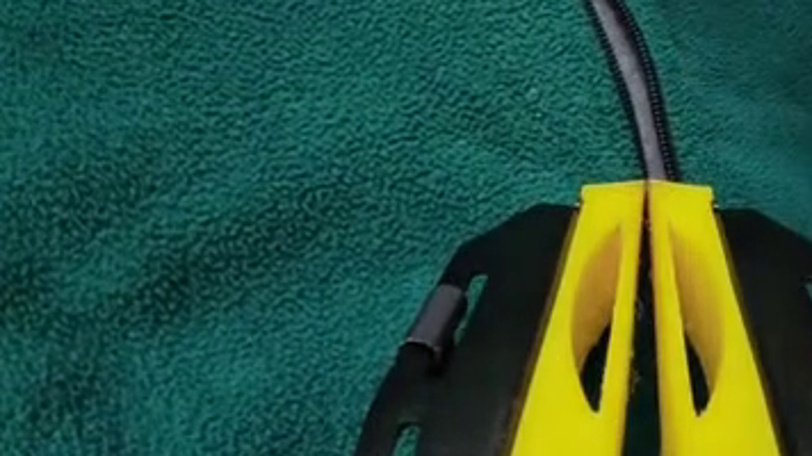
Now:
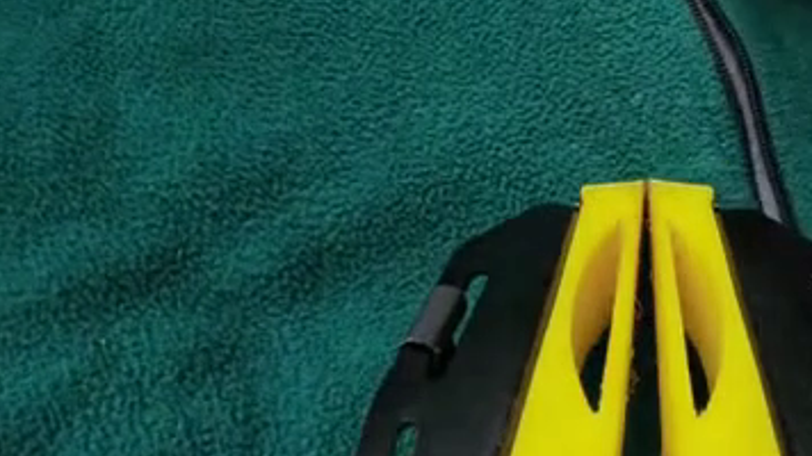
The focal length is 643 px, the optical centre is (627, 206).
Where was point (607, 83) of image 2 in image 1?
[498, 76]
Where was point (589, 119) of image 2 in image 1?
[479, 115]
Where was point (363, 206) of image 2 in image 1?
[232, 213]
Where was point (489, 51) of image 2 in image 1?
[370, 38]
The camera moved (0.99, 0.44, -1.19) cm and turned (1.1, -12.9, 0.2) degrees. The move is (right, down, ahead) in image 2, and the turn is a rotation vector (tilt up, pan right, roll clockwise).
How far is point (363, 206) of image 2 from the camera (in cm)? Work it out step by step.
Match in image 1: (232, 213)
Lens distortion: too large to triangulate
Depth by eye ~ 15.3 cm
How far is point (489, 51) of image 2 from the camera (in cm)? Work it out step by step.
Match in image 1: (370, 38)
Lens distortion: too large to triangulate
Depth by eye ~ 18.1 cm
